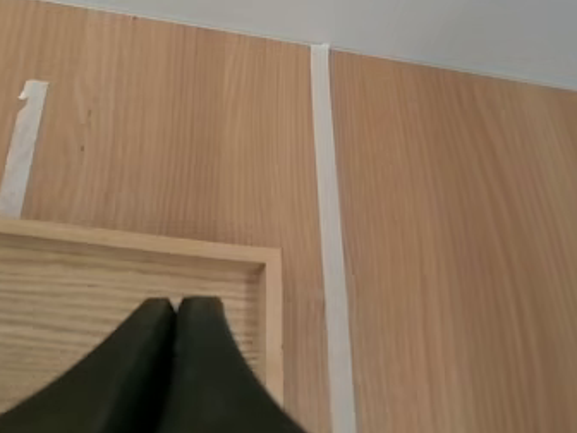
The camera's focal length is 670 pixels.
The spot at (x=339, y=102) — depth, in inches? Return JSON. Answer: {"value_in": 15.8}
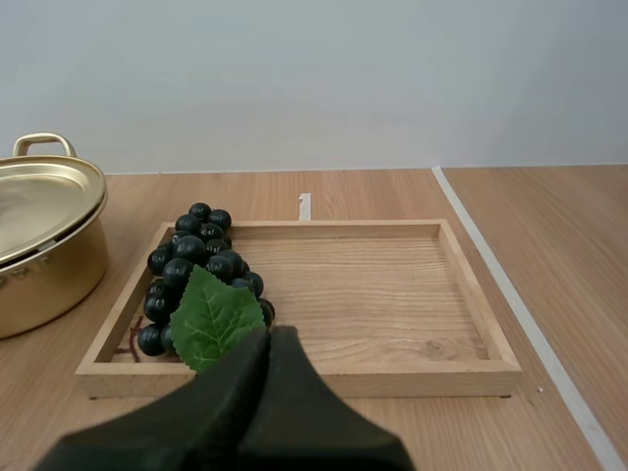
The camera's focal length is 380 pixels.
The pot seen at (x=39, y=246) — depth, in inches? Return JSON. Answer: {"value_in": 9.5}
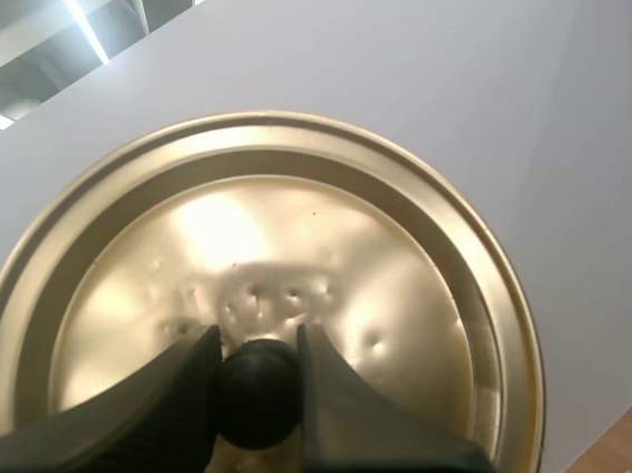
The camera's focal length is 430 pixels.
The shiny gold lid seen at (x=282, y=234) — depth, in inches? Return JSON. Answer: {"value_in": 5.9}
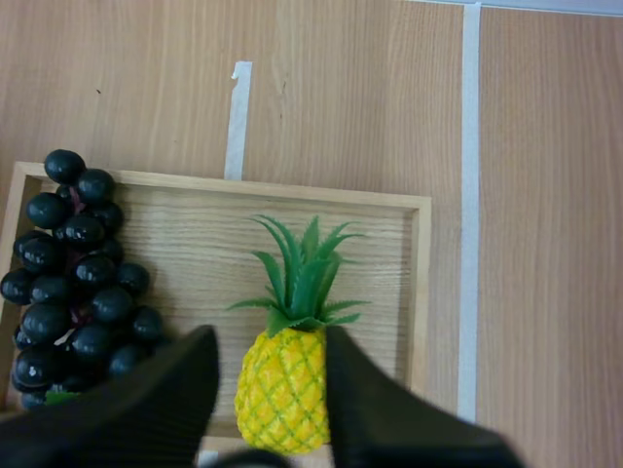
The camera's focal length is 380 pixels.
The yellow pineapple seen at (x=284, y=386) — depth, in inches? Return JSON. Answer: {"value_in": 7.1}
